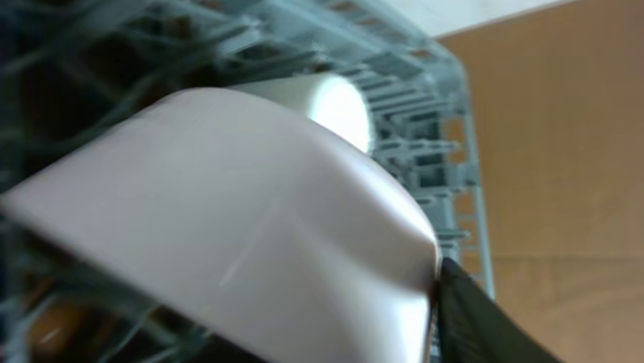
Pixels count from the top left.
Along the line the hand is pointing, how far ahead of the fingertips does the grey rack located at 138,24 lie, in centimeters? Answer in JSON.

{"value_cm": 15}

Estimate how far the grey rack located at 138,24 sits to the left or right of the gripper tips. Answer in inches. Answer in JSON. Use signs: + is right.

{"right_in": -5}

